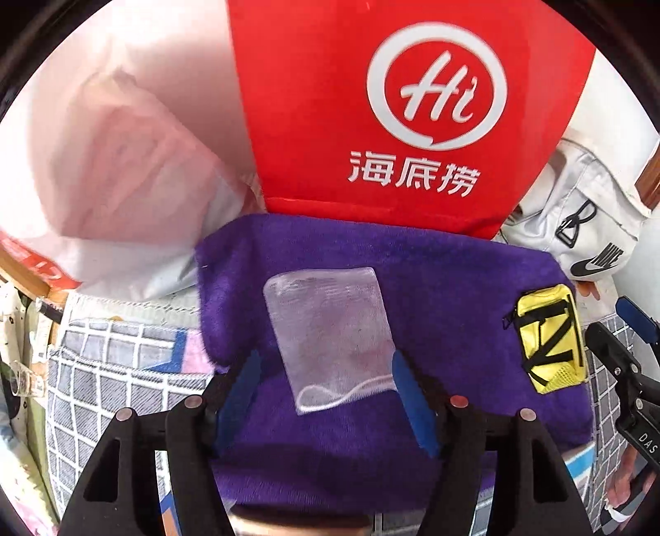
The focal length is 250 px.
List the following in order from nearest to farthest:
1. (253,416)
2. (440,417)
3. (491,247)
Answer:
(440,417)
(253,416)
(491,247)

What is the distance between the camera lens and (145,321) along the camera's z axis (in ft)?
0.612

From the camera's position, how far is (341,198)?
0.184m

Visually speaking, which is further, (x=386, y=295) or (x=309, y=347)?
(x=386, y=295)

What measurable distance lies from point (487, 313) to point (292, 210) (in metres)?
0.199

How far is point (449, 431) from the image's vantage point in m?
0.064

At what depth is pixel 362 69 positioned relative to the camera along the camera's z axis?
0.305ft

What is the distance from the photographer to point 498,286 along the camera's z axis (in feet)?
0.693

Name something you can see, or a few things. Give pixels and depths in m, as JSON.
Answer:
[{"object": "white plastic bag", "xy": [124, 165], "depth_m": 0.093}, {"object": "red paper bag", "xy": [371, 103], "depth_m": 0.111}]

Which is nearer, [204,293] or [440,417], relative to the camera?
[440,417]

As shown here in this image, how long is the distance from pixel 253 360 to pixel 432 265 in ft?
0.568

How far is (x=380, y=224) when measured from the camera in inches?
7.88

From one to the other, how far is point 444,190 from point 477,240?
6.9 cm

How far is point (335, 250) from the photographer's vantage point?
0.204m

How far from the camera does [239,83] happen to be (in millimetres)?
102

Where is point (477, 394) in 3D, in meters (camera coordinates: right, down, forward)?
(0.126, 0.090, 0.170)

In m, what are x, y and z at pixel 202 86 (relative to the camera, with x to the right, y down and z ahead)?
(-0.113, -0.184, 0.157)

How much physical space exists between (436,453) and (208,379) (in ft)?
0.558
